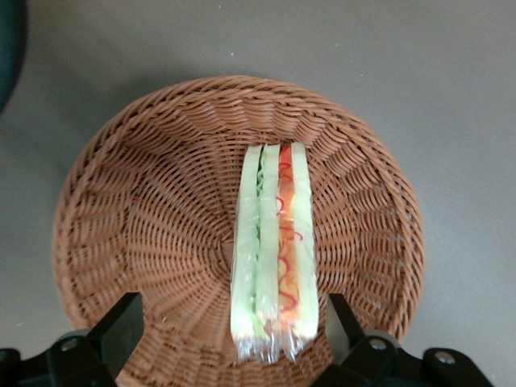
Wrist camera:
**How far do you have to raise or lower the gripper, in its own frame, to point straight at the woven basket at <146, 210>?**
up: 2.1 cm

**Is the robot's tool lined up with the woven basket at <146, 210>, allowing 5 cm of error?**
no

